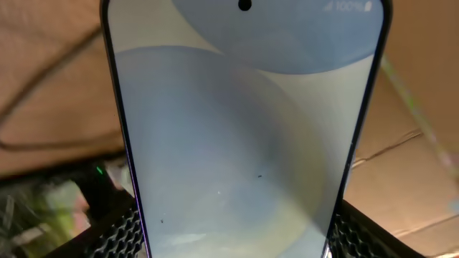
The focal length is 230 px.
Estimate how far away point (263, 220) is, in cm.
9.1
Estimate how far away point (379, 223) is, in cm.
88.0
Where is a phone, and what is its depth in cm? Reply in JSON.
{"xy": [244, 74], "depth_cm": 6.9}
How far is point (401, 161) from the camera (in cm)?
83.7
